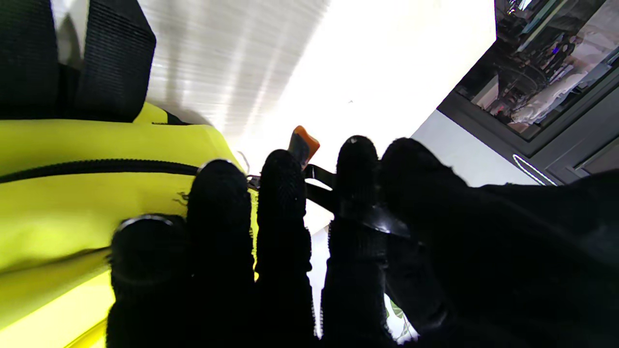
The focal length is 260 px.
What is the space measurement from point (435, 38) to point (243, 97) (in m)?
0.30

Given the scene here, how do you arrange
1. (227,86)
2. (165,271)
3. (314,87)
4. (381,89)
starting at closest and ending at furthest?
(165,271), (227,86), (314,87), (381,89)

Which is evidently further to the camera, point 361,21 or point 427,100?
point 427,100

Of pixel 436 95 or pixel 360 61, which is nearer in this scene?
pixel 360 61

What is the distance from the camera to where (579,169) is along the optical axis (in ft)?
2.45

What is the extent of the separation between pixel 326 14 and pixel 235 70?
76mm

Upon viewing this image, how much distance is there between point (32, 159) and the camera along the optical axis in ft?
0.29

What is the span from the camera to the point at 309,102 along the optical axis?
244 millimetres

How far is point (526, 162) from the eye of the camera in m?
0.79

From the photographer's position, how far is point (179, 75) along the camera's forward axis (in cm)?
13.8

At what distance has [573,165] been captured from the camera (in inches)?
29.56

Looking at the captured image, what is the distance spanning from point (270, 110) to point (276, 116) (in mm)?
12

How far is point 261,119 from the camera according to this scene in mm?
213

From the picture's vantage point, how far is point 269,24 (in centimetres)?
15.4

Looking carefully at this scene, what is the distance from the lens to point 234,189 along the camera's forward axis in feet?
0.28

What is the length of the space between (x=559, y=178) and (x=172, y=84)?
1044 millimetres

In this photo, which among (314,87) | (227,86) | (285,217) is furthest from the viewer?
(314,87)

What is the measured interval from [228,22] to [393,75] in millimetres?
259

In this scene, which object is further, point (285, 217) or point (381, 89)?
point (381, 89)

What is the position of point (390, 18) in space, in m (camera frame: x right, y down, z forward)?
(0.083, -0.140, 0.238)

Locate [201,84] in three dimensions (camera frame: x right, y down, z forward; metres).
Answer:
(-0.055, -0.051, 0.150)

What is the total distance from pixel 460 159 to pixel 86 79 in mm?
1005

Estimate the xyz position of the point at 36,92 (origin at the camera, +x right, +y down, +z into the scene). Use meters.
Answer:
(-0.091, -0.028, 0.090)
